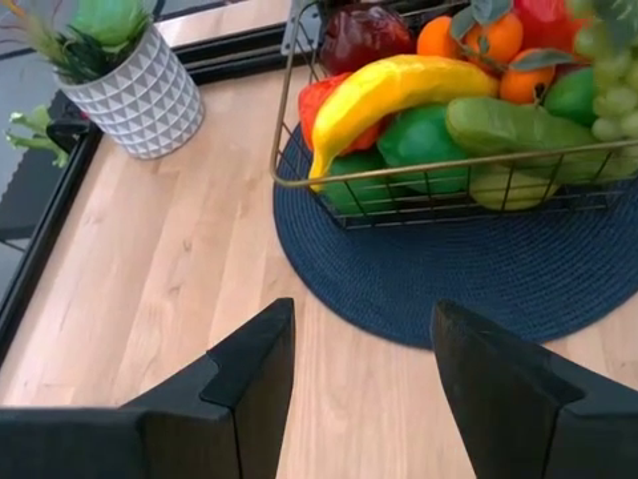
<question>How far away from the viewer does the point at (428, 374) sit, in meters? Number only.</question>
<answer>0.337</answer>
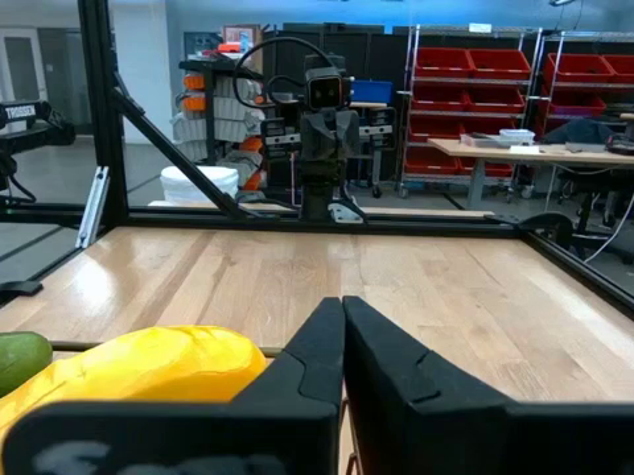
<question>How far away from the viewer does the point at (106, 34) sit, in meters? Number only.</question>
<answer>0.646</answer>
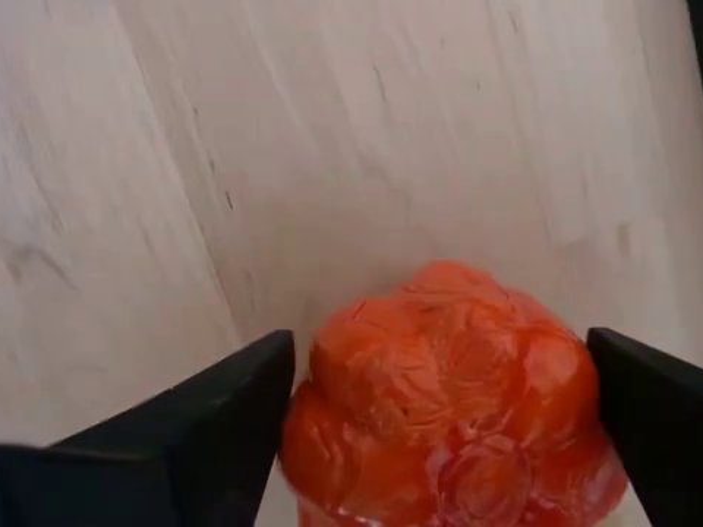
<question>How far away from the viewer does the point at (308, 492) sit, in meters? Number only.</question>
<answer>0.085</answer>
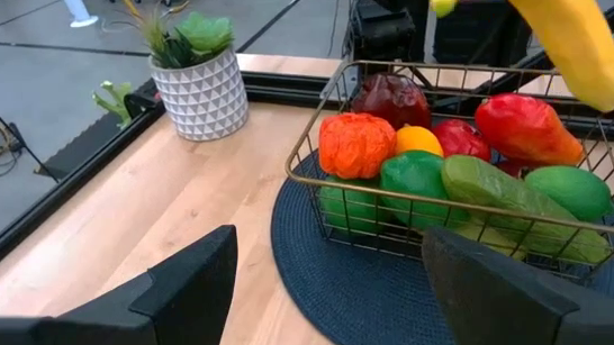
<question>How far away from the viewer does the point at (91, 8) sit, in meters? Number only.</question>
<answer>4.331</answer>
